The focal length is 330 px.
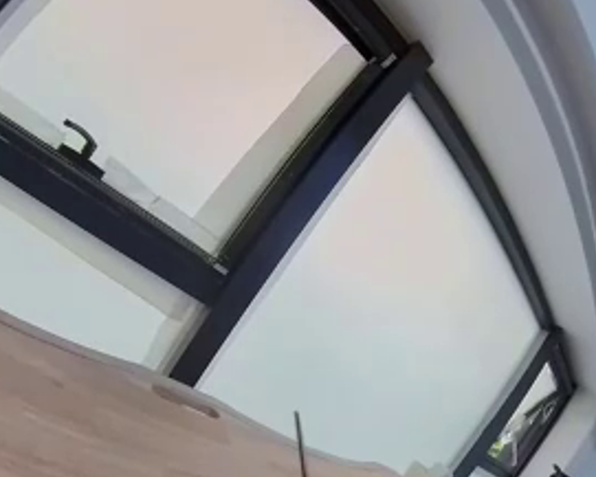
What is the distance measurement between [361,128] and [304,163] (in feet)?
0.562

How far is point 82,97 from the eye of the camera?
0.659 m

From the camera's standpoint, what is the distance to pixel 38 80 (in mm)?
614

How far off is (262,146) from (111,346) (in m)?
0.601

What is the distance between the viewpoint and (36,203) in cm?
60.8

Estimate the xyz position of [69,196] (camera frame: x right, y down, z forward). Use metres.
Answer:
(-0.454, -0.107, 0.618)

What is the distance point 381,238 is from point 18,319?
36.08 inches

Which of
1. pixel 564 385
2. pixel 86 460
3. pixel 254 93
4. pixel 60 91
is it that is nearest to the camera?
pixel 86 460

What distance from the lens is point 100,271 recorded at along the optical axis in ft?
2.234

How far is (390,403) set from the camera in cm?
112.3

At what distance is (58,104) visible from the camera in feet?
2.091

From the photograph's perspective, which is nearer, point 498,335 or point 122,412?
point 122,412

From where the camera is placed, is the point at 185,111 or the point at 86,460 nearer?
the point at 86,460

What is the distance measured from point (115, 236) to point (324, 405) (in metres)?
0.807

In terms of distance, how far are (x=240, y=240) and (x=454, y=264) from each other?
2.674ft

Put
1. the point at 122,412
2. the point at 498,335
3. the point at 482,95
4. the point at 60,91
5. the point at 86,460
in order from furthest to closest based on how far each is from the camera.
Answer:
the point at 498,335 > the point at 482,95 > the point at 60,91 > the point at 122,412 > the point at 86,460

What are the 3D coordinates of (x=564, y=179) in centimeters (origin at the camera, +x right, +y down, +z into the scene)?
(80.1, -23.1, 89.3)

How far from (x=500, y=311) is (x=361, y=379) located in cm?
77.8

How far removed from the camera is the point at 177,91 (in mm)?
743

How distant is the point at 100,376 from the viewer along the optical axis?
1.104 ft

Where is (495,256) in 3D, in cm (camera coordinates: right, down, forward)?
(81.7, 3.6, 127.9)

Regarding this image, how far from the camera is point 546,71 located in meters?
0.819
